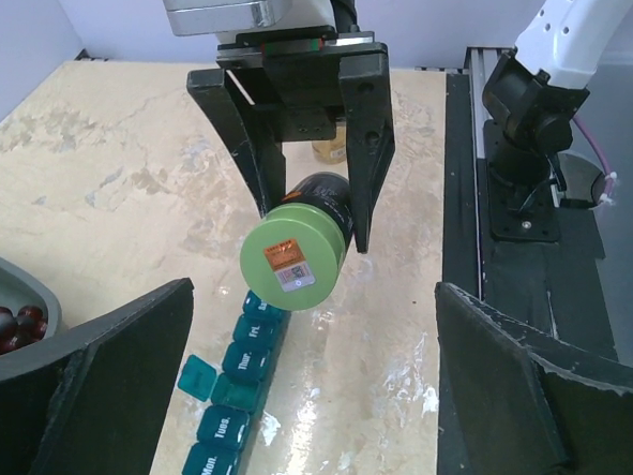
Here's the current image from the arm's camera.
Is the small tan bottle @ (330, 151) left or right of the gripper, and by how much?
right: 0.4 centimetres
Give the along-axis distance from the fingertip plane to the small tan bottle @ (330, 151).
A: 19.2 centimetres
B: 10.6 centimetres
C: 34.6 centimetres
C
